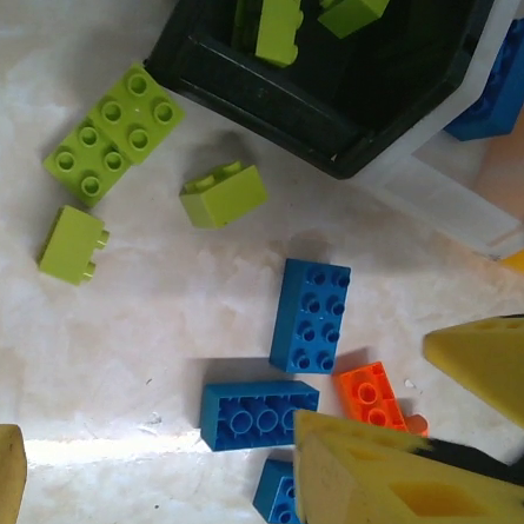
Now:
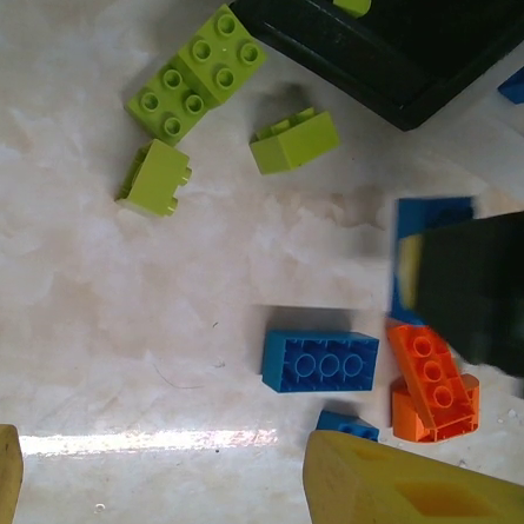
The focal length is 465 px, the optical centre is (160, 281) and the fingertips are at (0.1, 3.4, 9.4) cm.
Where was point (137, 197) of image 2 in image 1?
[48, 267]
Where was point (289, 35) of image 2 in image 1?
[208, 91]
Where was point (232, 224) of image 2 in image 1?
[164, 278]
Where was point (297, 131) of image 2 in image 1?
[221, 188]
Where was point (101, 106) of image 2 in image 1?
[18, 165]
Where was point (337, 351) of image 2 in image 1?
[276, 405]
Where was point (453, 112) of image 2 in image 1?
[388, 162]
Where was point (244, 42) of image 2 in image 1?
[158, 102]
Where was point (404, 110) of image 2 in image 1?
[336, 161]
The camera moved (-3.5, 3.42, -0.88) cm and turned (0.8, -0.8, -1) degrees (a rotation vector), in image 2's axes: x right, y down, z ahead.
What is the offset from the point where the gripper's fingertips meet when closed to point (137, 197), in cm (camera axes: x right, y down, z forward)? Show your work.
Match in image 1: (48, 267)
Lens distortion: small
Corrected for the turn = (48, 267) rotated by (-0.8, 0.8, 1) degrees = (55, 272)
Parallax in x = 55 - 137 = -82 px
Pixels from centre = 55 - 160 = -105 px
Depth = (focal length * move right - pixels from centre * move ahead) / parallax = (465 * (-3.5) - (-105) * (-0.88)) / (-82) = (-1627.5 - 92.4) / (-82) = -1719.9 / (-82) = 21.0 cm
Right of the camera = (x - centre x) * depth / focal length = (137 - 160) * 21.0 / 465 = -1.0 cm
Down from the camera = (y - centre y) * depth / focal length = (197 - 281) * 21.0 / 465 = -3.8 cm
Offset = (right, down, depth) - fingertips = (-1.0, -3.8, 21.0) - (0.1, 3.4, 9.4) = (-1.1, -7.2, 11.6) cm
Between the fingers? no
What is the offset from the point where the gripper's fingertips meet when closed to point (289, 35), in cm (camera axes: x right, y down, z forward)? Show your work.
Match in image 1: (208, 91)
Lens distortion: small
Corrected for the turn = (208, 91) rotated by (-0.8, 0.8, 1) degrees = (218, 99)
Parallax in x = 218 - 289 = -71 px
Pixels from centre = 218 - 160 = 58 px
Depth = (focal length * move right - pixels from centre * move ahead) / parallax = (465 * (-3.5) - 58 * (-0.88)) / (-71) = (-1627.5 - (-51.04)) / (-71) = -1576.46 / (-71) = 22.2 cm
Right of the camera = (x - centre x) * depth / focal length = (289 - 160) * 22.2 / 465 = 6.2 cm
Down from the camera = (y - centre y) * depth / focal length = (35 - 281) * 22.2 / 465 = -11.7 cm
Offset = (right, down, depth) - fingertips = (6.2, -11.7, 22.2) - (0.1, 3.4, 9.4) = (6.1, -15.1, 12.8) cm
Between the fingers? no
